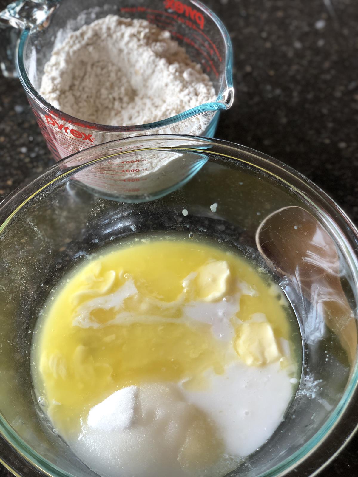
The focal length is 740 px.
Let me know whether the butter chunk at (257, 344) exceeds 3 inches in width. Yes or no? -> no
For the log: distance between the butter chunk at (257, 344) and the red pyrex logo at (69, 130)? Tell me briefly. -> Roughly 7.2 inches in a straight line.
Need depth of the red pyrex logo at (69, 130) from the camera. Answer in a sentence. -> That's 18.4 inches.
